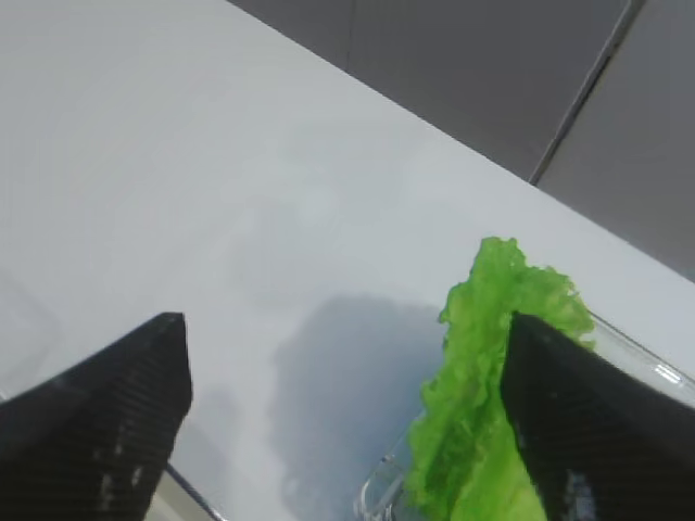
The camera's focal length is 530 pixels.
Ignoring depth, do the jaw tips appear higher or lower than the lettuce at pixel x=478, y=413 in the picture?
higher
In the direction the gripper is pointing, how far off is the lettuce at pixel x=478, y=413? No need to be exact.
2 inches
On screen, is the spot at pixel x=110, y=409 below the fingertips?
yes
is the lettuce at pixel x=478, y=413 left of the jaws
no
